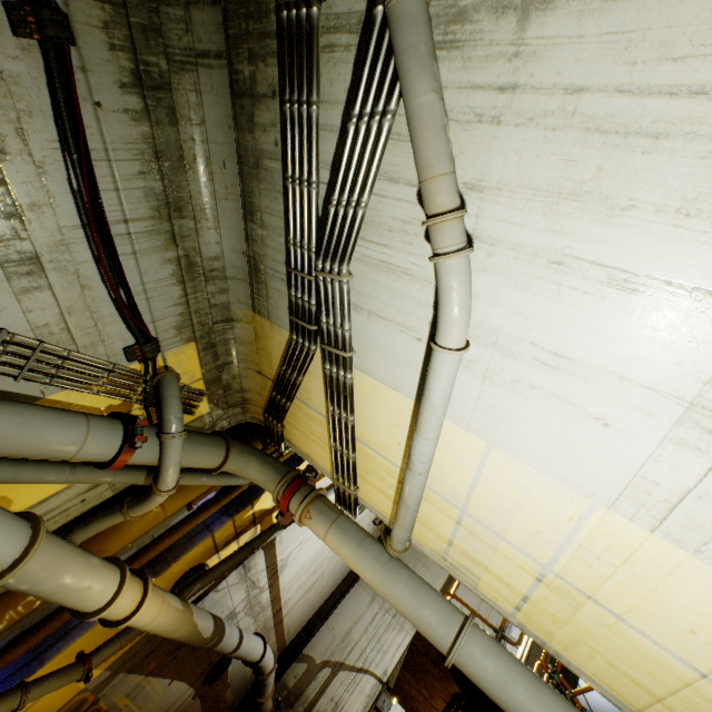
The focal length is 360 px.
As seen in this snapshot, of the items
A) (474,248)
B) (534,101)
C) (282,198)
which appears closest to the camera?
(534,101)

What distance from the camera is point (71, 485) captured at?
14.7ft

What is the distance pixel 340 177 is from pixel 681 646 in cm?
467

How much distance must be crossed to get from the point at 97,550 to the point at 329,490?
17.7 ft

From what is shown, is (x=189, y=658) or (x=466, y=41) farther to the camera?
(x=189, y=658)

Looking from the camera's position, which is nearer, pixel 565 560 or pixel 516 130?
pixel 516 130

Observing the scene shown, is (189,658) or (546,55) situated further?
(189,658)

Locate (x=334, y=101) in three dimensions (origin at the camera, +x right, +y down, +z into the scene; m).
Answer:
(-0.18, -2.09, 2.93)

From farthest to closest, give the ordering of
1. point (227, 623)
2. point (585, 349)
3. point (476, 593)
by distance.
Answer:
point (227, 623)
point (476, 593)
point (585, 349)

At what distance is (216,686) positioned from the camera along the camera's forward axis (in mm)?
10016

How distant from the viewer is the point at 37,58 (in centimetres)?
284

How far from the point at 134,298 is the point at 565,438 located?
4.53 metres

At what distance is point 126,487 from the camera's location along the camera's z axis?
17.9ft

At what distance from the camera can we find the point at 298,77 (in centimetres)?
292

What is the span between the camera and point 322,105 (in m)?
3.01

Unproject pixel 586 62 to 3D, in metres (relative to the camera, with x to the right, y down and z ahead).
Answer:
(1.22, -1.55, 1.88)

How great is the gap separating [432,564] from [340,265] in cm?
1689

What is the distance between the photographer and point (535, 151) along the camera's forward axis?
2.17 metres

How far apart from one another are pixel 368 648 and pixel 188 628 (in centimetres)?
1090

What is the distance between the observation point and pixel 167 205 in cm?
400

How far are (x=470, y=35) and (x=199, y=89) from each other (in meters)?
2.90

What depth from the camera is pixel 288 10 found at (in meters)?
2.74

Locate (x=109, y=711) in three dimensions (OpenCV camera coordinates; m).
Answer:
(-4.74, 6.84, 6.85)
